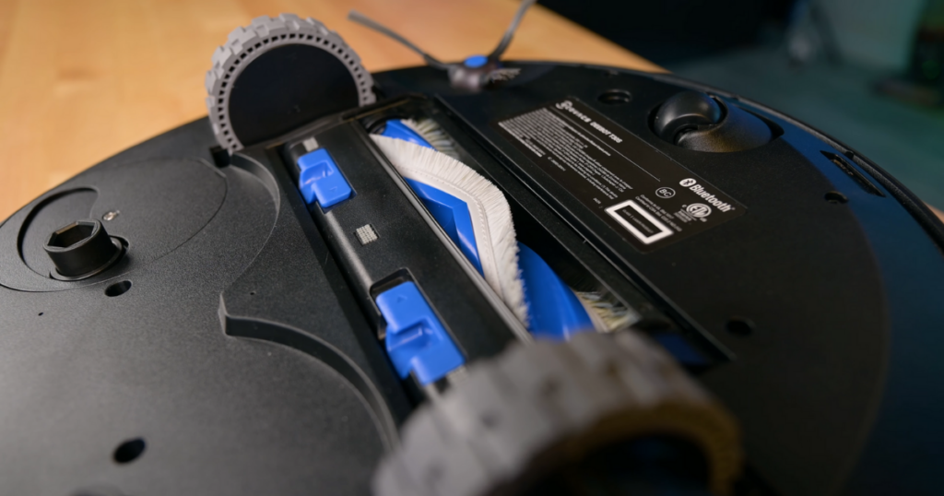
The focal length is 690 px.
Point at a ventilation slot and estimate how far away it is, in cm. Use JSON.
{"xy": [854, 174], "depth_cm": 27.6}
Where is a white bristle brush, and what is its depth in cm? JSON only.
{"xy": [479, 212], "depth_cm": 27.7}
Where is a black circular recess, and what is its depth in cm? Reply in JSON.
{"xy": [288, 91], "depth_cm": 32.9}
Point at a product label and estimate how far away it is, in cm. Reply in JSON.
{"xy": [618, 175], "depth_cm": 28.0}
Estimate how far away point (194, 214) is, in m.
0.302
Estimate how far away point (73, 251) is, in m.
0.264
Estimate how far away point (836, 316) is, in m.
0.218
